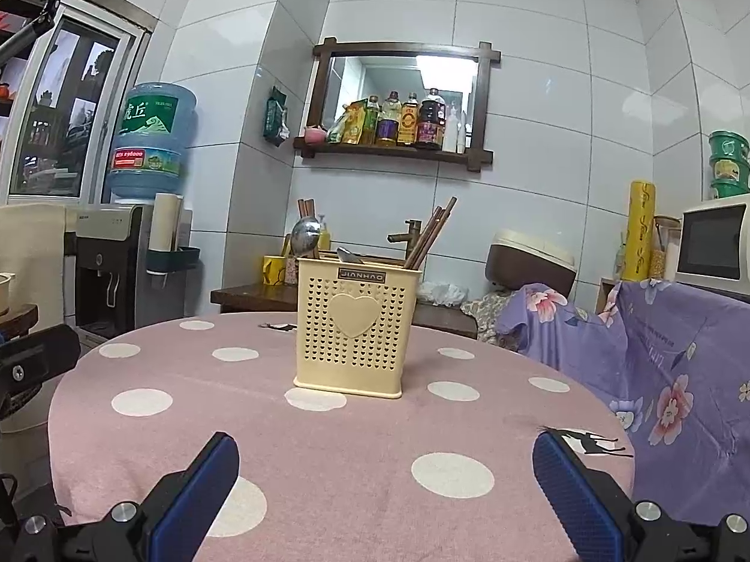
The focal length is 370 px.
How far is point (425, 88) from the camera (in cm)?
124.8
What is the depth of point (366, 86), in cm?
128.8
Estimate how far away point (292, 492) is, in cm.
24.2
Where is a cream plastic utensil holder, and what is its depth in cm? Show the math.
Pixel: (355, 311)
Opposite edges: (298, 320), (408, 334)
Size in pixels = √((408 − 298)² + (334 − 320)²) = 111 px
True size ≈ 12.9 cm
Distance from the camera = focal length × true size ÷ size in pixels = 370 × 12.9 ÷ 111 = 43.0 cm
